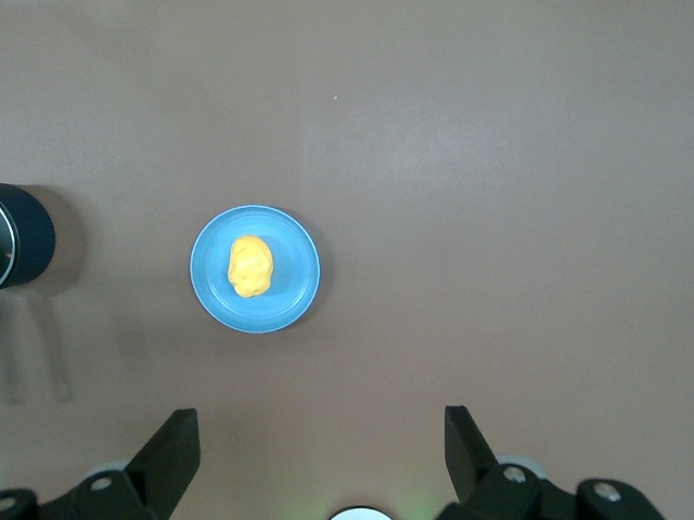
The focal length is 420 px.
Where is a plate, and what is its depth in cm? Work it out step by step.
Position in the image: (271, 311)
Edges: (190, 269), (319, 269)
Apparent size = 319 - 190 = 129 px
Physical size ≈ 19.8 cm
Distance = focal length * physical size / apparent size = 420 * 19.8 / 129 = 64.5 cm
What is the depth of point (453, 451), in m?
0.14
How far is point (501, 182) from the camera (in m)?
0.65
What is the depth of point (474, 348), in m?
0.69
